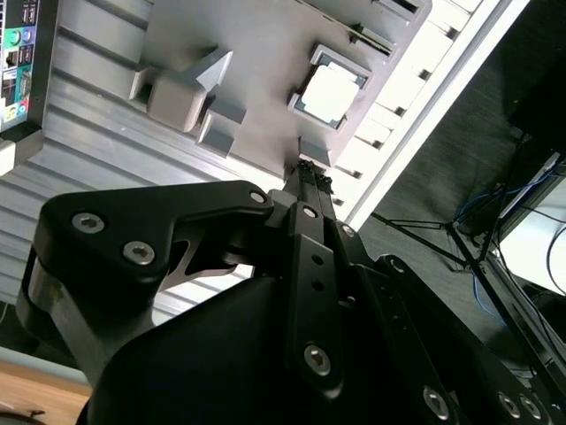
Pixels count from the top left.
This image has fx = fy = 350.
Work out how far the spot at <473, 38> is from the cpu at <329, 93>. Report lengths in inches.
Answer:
Close to 5.5 inches.
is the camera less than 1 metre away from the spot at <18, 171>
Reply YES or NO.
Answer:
YES.
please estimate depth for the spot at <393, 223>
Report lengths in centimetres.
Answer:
About 126.8 centimetres from the camera.
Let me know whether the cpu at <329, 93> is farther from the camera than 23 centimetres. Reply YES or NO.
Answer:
YES.
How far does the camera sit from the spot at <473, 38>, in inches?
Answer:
The depth is 12.5 inches.
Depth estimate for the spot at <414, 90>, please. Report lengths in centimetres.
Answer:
Its depth is about 34.1 centimetres.
